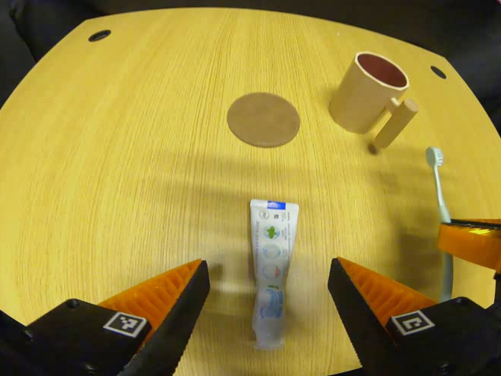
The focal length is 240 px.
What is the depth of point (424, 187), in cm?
28.8
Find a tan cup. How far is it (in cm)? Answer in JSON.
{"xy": [367, 92], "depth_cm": 25.0}
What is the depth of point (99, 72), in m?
0.298
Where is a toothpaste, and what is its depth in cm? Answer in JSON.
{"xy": [272, 270], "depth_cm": 19.7}
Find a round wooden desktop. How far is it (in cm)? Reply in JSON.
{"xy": [92, 195], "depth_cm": 21.2}
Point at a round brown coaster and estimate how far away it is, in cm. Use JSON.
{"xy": [264, 120], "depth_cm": 29.2}
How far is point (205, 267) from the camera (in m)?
0.145
